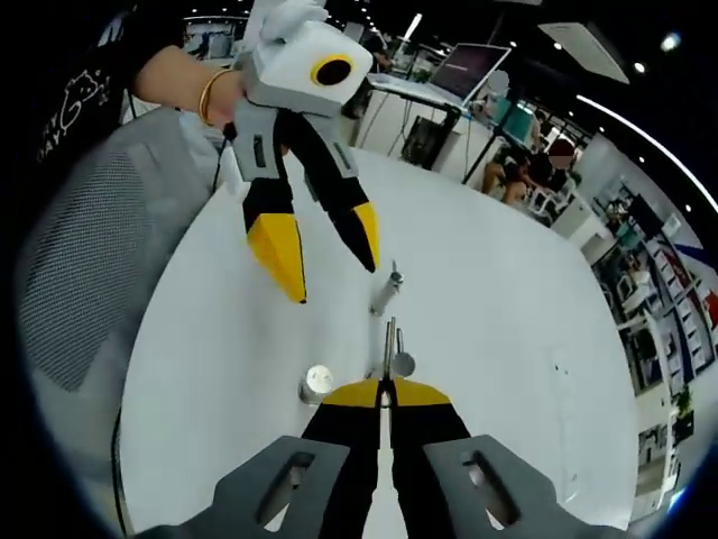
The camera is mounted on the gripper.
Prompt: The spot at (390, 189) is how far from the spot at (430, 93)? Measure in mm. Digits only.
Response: 362

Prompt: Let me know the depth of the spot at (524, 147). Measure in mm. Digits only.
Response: 1272

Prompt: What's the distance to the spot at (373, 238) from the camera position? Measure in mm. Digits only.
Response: 158

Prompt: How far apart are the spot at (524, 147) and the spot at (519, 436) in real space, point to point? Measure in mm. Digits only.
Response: 1776

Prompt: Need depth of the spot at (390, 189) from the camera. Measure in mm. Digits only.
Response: 423

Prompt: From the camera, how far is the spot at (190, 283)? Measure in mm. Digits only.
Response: 201

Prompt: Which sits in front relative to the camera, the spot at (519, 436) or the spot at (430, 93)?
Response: spot at (519, 436)

